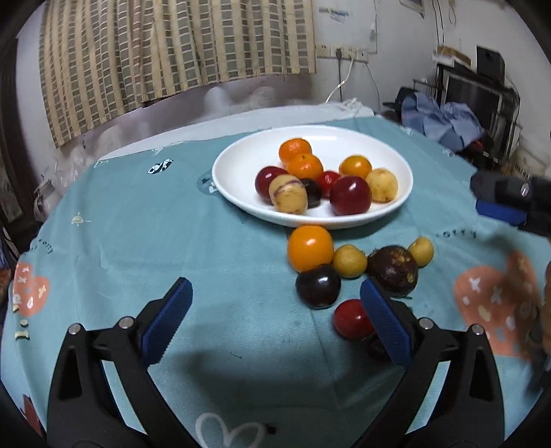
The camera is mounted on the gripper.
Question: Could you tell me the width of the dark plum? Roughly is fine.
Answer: Approx. 32 mm

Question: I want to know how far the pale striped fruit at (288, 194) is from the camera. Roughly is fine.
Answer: Approx. 176 mm

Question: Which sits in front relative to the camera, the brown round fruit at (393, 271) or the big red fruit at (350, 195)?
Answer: The brown round fruit

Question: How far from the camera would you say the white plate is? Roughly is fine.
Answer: Approx. 286 mm

